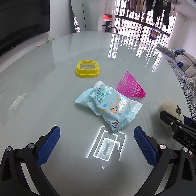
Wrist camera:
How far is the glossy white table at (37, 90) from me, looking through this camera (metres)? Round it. Roughly 0.21 m
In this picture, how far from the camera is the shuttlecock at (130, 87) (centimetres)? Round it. Roughly 20 cm
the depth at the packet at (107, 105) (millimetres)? Roughly 154 mm
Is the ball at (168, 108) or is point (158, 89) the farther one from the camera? Point (158, 89)
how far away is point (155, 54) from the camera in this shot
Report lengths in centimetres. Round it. Roughly 55 cm
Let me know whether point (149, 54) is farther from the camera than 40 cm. Yep
